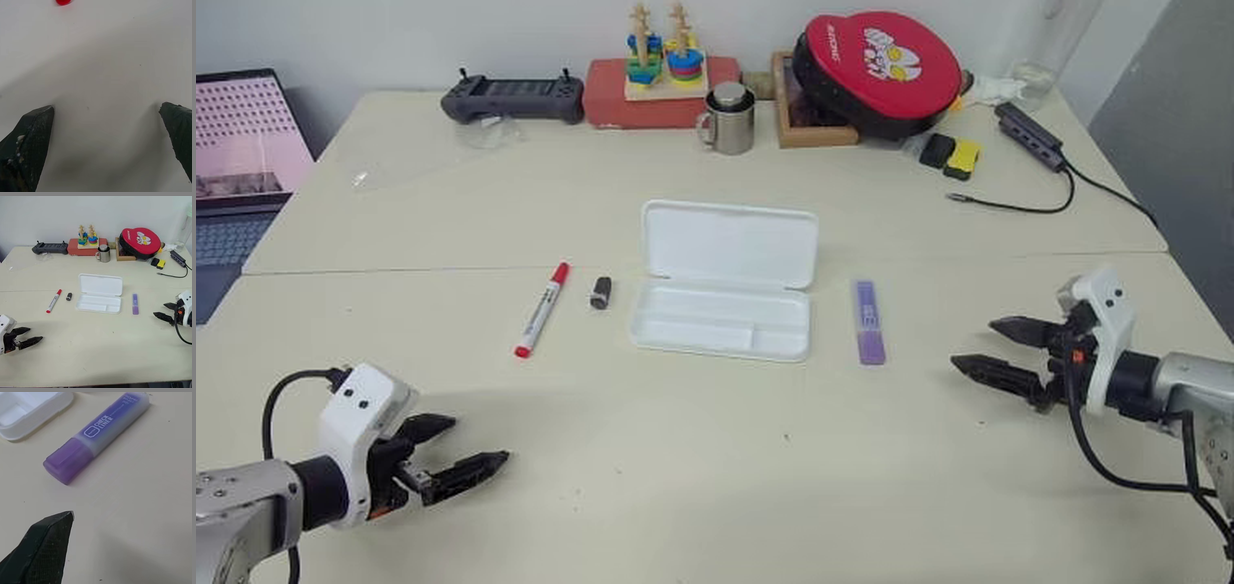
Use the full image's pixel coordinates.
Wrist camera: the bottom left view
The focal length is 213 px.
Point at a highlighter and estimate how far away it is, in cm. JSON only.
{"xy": [96, 435], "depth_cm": 17.5}
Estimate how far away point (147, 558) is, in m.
0.12
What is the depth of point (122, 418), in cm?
18.4
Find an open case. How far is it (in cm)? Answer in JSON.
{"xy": [17, 397], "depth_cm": 23.2}
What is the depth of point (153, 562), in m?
0.12
